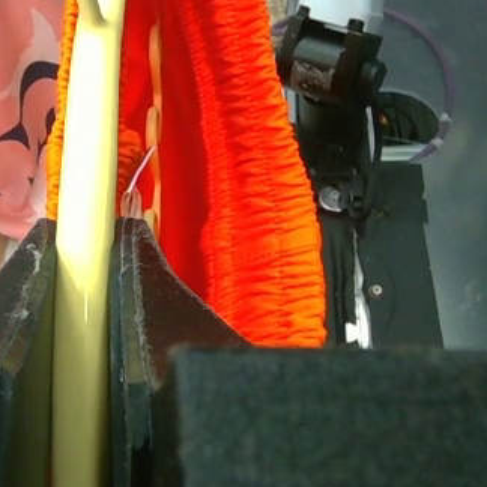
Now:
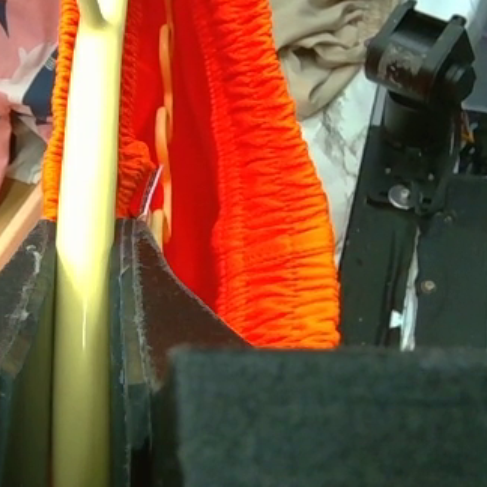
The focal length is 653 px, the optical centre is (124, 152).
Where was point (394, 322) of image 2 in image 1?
[350, 335]
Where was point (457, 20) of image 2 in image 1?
[355, 24]
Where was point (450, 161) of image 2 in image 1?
[369, 152]
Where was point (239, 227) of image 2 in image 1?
moved
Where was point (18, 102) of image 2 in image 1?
out of view
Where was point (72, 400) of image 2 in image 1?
moved
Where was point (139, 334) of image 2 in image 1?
on the gripper
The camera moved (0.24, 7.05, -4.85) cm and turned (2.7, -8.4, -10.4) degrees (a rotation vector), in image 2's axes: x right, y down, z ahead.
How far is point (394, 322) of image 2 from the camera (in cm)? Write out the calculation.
In image 1: (350, 335)
Lens distortion: small
With the camera's turn undone = (350, 335) rotated by (-2.7, 8.4, 10.4) degrees = (424, 431)
Parallax in y = 431 - 322 = 109 px
Pixels from centre = 431 - 152 = 279 px
Depth = (focal length * move down - pixels from centre * move ahead) / parallax = (653 * 7.05 - 279 * (-4.85)) / 109 = (4603.65 - (-1353.15)) / 109 = 5956.8 / 109 = 54.6 cm
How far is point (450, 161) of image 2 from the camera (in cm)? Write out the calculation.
In image 1: (369, 152)
Lens distortion: small
With the camera's turn undone = (369, 152) rotated by (-2.7, 8.4, 10.4) degrees = (478, 240)
Parallax in y = 240 - 161 = 79 px
Pixels from centre = 240 - 152 = 88 px
Depth = (focal length * move down - pixels from centre * move ahead) / parallax = (653 * 7.05 - 88 * (-4.85)) / 79 = (4603.65 - (-426.8)) / 79 = 5030.45 / 79 = 63.7 cm
